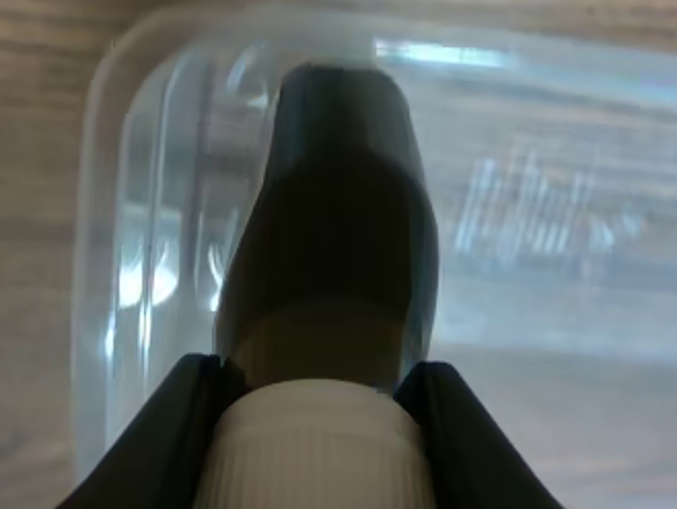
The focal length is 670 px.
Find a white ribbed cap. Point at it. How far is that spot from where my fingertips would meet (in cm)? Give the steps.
Where the fingertips would meet: at (308, 394), depth ≈ 9.5 cm
White ribbed cap: at (315, 454), depth ≈ 7.0 cm
Ahead = object depth - fingertip depth = 7.0 - 9.5 = -2.5 cm
Right of the fingertips ≈ 0.1 cm
Down from the fingertips ≈ -0.3 cm
Total distance = √(ahead² + right² + down²) = √((-2.5)² + 0.1² + (-0.3)²) = 2.5 cm
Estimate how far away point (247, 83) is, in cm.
20.8
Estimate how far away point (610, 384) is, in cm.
25.6
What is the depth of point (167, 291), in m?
0.23
